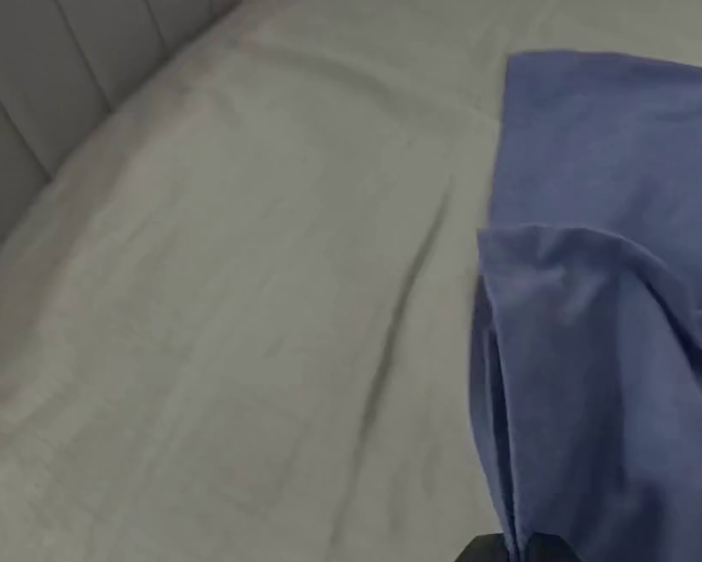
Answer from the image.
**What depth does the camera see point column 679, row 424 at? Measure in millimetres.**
129 millimetres

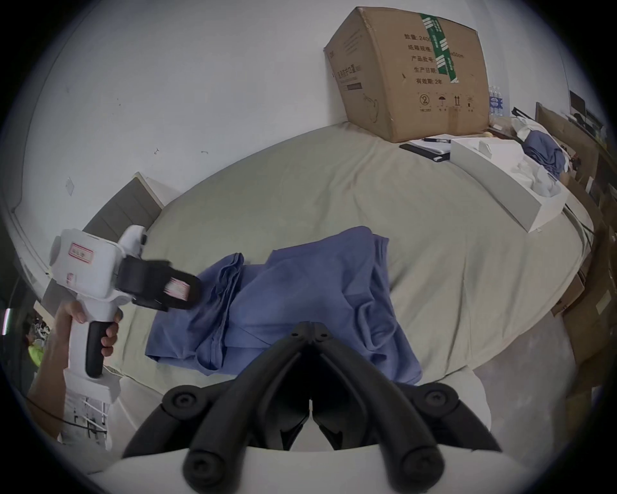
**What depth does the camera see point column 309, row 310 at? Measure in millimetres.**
173 millimetres

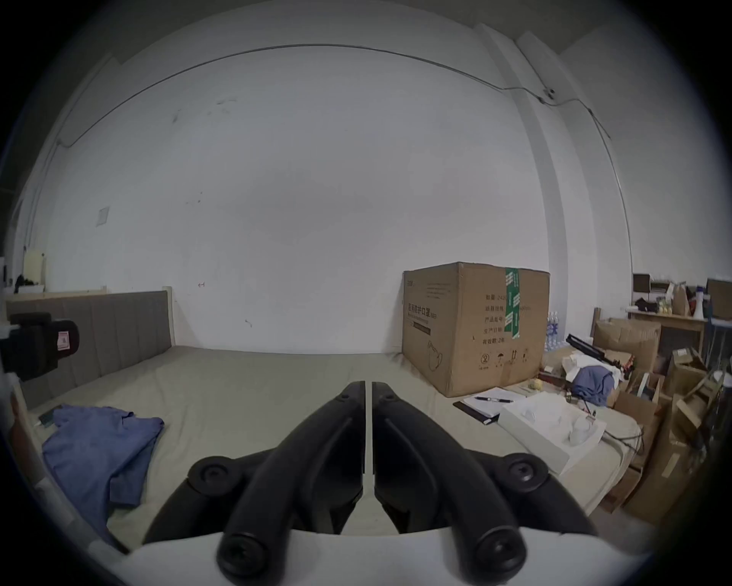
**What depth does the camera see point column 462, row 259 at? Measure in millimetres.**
1339 millimetres

